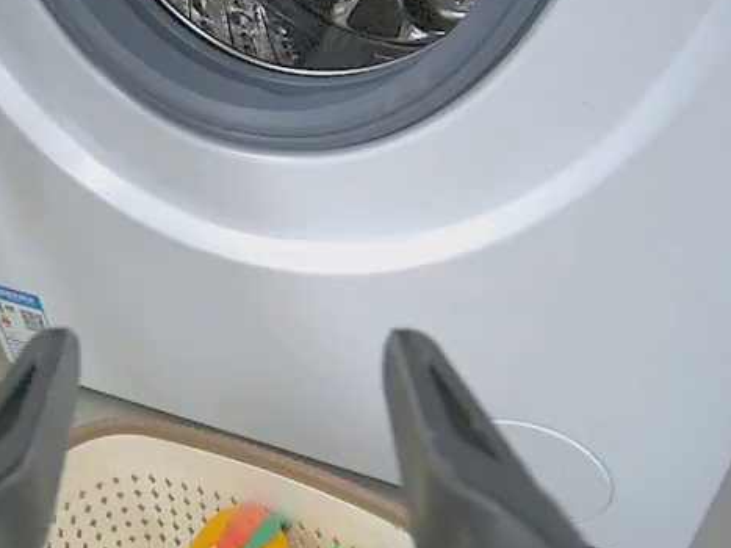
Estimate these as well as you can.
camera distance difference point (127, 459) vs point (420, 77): 94mm
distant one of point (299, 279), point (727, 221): Point (299, 279)
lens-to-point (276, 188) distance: 510mm
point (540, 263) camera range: 461mm
